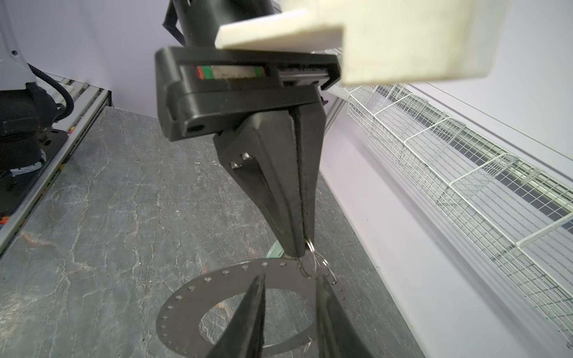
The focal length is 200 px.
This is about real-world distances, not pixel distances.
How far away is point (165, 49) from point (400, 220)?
2.062 ft

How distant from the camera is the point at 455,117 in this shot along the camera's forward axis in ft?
1.539

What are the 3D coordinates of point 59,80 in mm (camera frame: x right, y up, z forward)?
(-588, 223, 514)

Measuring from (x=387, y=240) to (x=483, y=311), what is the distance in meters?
0.222

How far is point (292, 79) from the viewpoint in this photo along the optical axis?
9.9cm

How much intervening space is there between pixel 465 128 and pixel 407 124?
0.467 feet

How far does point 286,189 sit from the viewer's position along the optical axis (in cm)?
9.7

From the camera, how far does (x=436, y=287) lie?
1.534ft

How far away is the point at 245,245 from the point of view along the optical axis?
43.6cm

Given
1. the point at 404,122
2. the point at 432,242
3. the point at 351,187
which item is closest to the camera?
the point at 432,242

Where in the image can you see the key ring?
[314,254]

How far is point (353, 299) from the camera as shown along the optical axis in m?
0.462

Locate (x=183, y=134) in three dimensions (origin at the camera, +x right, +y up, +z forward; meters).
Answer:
(-0.041, 0.015, 0.079)

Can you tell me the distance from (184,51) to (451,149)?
1.933 ft

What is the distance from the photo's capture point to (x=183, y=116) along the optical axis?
72 mm

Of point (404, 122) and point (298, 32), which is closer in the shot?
point (298, 32)

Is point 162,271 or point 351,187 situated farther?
point 351,187

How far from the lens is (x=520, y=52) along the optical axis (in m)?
0.404
